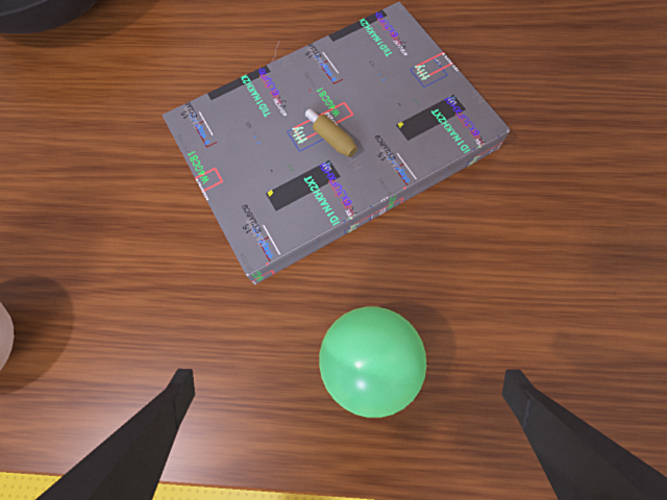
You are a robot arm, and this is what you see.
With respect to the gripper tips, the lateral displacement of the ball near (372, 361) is 0.5 in to the right.
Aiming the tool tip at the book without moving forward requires 1.0 in to the left and 2.3 in up.
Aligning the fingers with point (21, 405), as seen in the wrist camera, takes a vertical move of 2.6 in down.
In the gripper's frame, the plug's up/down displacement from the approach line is 3.2 in up.
